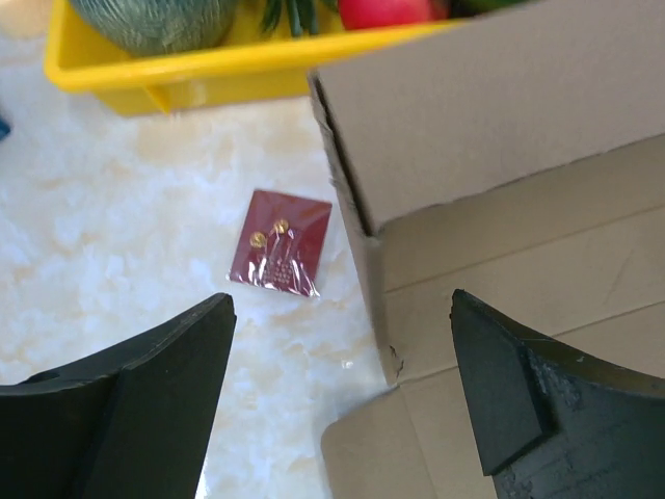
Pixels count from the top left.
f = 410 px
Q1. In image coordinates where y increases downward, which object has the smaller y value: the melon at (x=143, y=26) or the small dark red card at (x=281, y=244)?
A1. The melon.

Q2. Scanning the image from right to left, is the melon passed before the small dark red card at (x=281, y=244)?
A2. No.

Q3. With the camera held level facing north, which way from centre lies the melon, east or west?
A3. West.

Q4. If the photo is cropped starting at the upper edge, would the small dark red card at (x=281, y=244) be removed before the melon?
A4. No.

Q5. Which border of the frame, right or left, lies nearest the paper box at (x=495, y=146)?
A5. Right.

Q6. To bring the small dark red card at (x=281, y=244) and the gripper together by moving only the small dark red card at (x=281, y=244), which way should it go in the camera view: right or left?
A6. Right.

